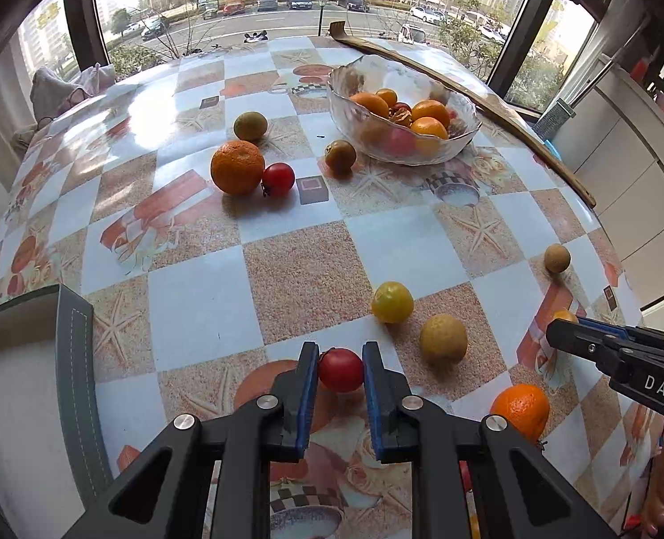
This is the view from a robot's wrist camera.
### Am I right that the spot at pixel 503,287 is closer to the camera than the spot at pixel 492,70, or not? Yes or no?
Yes.

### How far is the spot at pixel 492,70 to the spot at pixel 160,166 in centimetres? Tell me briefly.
Estimated: 151.4 centimeters.

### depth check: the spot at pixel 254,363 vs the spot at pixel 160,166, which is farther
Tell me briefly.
That's the spot at pixel 160,166.

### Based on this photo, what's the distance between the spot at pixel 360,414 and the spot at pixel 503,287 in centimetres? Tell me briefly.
Best guess: 12.8 centimeters.

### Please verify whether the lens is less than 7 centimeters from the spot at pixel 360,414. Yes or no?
No.

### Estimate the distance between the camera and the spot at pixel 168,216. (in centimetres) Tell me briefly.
I'd say 16.6 centimeters.

